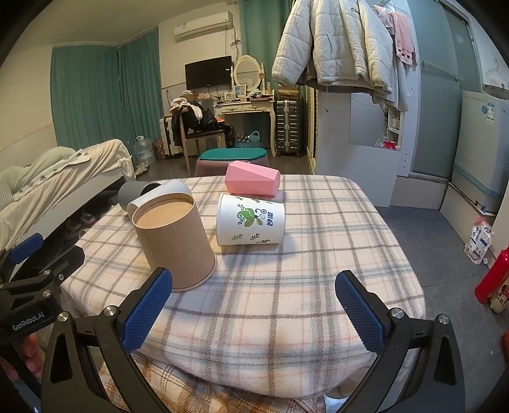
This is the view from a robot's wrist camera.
<question>how long is the printed paper cup @ (244, 220) actually, not in the image
[A] 0.082 m
[B] 0.011 m
[C] 0.042 m
[D] 0.022 m</question>
<answer>[A] 0.082 m</answer>
<question>How wide do my fingers need to spread to hold the printed paper cup @ (244, 220)?
[A] 0.057 m
[B] 0.115 m</question>
<answer>[A] 0.057 m</answer>
<question>Give me the direct distance from the pink block @ (244, 178) to the plaid cloth @ (267, 326).
[A] 0.164 m
[B] 0.265 m
[C] 0.062 m
[D] 0.101 m</question>
<answer>[B] 0.265 m</answer>
<question>Which of the brown cup @ (168, 225) and the pink block is at the greater distance from the camera?
[A] the pink block
[B] the brown cup</question>
<answer>[A] the pink block</answer>
